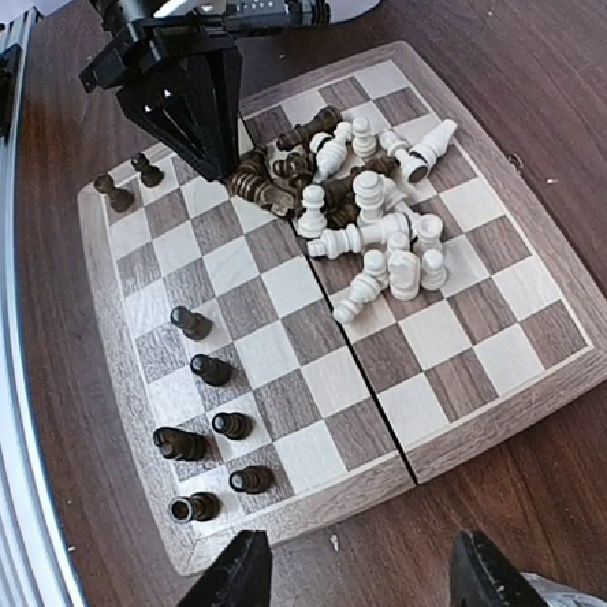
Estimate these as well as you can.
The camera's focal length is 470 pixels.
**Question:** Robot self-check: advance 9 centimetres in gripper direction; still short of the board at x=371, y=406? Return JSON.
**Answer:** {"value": true}

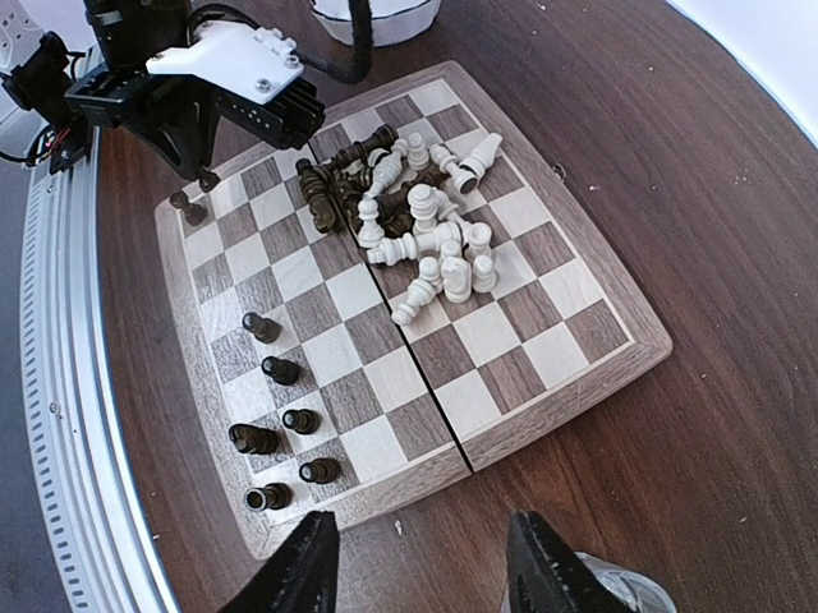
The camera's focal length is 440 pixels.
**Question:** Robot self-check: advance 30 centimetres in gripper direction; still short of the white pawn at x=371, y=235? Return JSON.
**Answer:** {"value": false}

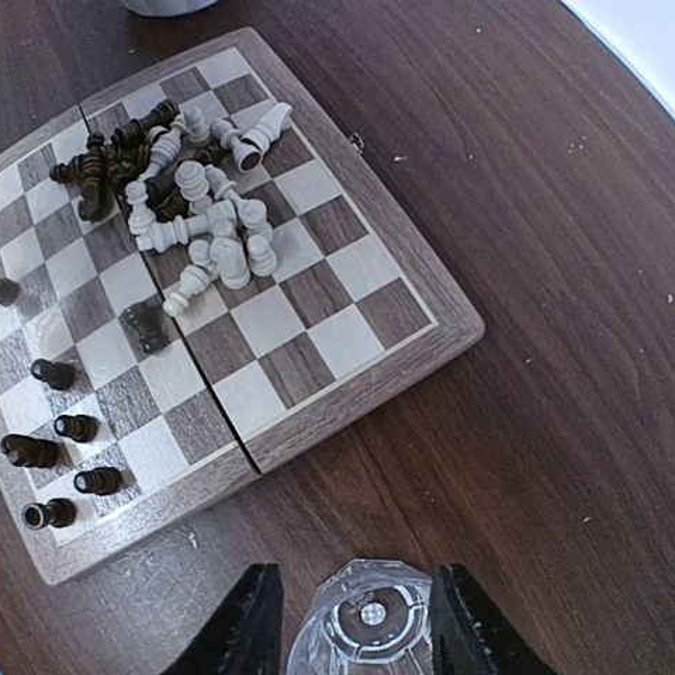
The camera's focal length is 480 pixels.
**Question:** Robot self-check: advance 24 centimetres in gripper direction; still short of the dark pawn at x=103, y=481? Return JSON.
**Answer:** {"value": false}

